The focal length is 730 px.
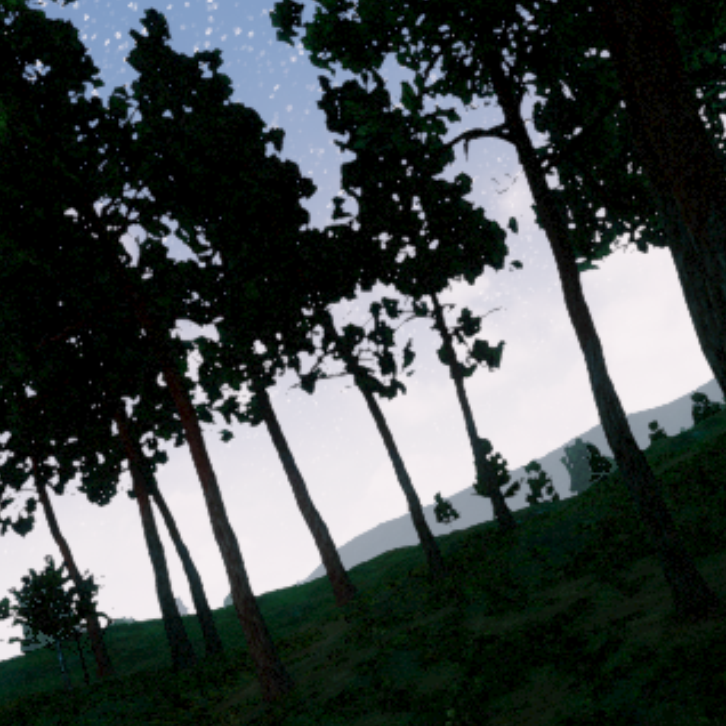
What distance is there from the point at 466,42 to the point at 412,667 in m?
16.2

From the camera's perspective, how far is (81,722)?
27802 mm

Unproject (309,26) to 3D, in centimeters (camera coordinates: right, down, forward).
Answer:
(-92, -669, 1570)

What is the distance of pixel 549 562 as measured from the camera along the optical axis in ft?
87.2

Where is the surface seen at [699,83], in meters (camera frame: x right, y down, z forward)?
(17.71, -14.55, 37.16)

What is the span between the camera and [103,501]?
36.2 metres

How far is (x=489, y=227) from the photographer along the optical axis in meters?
35.1

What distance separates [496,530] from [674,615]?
2112 cm

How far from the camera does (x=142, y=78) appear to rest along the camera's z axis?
2006 inches

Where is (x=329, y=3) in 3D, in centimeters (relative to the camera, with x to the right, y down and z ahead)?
(-49, -691, 1516)

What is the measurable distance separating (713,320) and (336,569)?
31621 mm

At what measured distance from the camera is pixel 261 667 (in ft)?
81.6

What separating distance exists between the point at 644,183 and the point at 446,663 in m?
13.9

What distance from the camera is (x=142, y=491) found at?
3644cm

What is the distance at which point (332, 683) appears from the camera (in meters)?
22.7

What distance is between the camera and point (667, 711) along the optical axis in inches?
437

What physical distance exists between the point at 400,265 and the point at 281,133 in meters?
8.55
